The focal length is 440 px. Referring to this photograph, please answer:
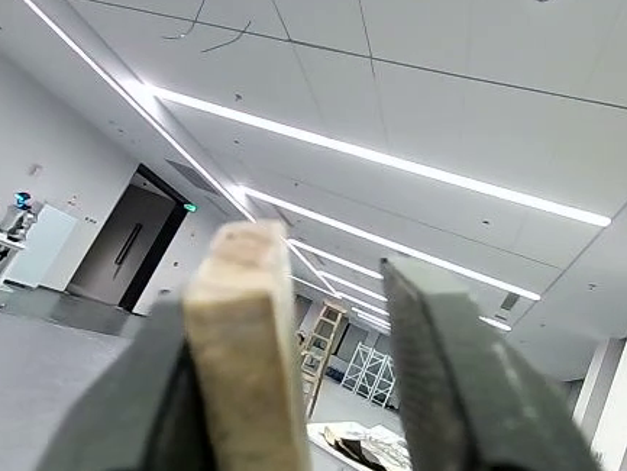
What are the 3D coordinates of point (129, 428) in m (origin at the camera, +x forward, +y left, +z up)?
(0.055, 0.024, -0.025)

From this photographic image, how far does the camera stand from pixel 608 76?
2118 mm

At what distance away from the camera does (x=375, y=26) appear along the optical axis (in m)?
2.376

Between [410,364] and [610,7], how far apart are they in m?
2.298

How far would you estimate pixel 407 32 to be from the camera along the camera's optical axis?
7.664 ft

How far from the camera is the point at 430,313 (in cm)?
7.1

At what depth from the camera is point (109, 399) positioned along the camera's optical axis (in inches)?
2.31

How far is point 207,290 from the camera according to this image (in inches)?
2.64

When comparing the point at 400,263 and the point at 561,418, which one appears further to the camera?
the point at 400,263

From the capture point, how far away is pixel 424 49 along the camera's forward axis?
2.390 metres

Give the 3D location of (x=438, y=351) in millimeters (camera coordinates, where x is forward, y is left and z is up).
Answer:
(65, -18, -17)

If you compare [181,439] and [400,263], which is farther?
[400,263]

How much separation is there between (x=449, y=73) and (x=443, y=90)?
0.137 metres

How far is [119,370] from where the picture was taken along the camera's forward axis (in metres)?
0.063

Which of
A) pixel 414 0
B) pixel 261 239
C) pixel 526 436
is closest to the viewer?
pixel 526 436

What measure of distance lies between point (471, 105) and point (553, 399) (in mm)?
2797

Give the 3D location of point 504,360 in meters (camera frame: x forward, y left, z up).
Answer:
(0.064, -0.027, -0.018)

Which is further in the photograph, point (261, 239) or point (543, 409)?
point (261, 239)

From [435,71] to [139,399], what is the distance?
2.677 metres

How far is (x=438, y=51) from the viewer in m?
2.370

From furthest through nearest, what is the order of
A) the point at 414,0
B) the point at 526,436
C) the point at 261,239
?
the point at 414,0 > the point at 261,239 > the point at 526,436

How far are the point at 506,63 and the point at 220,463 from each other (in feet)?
8.359

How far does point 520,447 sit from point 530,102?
2.717 m
